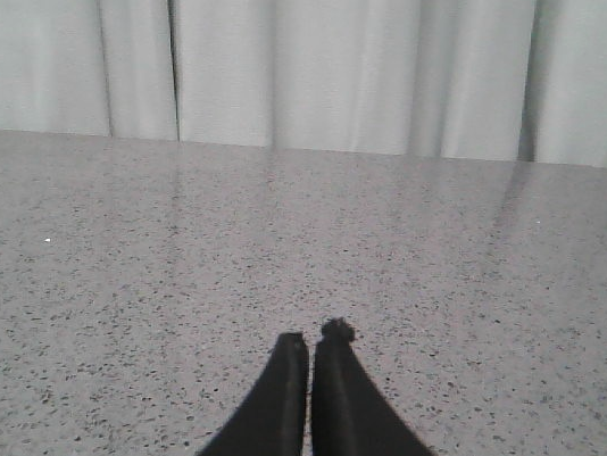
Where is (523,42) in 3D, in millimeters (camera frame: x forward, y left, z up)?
(616, -243, 205)

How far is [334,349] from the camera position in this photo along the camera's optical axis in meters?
0.10

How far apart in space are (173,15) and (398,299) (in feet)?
1.33

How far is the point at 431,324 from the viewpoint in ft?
1.05

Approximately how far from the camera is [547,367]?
0.949 feet

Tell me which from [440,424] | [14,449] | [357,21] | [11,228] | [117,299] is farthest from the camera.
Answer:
[357,21]

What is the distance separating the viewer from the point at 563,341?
313 millimetres

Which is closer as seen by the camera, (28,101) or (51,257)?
(51,257)

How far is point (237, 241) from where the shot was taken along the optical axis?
40.3 cm

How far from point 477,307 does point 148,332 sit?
0.629ft

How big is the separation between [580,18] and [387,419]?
65.4 cm

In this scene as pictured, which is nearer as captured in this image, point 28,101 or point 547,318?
point 547,318

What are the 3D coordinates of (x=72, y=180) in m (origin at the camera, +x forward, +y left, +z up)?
(0.491, 0.200, 0.041)

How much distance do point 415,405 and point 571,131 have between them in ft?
1.70

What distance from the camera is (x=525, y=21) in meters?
0.61

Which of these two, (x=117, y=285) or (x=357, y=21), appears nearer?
(x=117, y=285)

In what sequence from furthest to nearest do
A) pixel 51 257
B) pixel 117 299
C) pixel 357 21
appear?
pixel 357 21 > pixel 51 257 > pixel 117 299

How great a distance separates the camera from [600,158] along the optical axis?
26.12 inches

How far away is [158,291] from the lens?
0.33 m

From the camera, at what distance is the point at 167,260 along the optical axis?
0.37 metres

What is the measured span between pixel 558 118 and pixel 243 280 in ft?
1.57

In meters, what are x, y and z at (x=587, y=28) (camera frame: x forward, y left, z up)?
(0.611, -0.311, 0.219)

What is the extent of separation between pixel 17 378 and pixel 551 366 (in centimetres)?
25.7
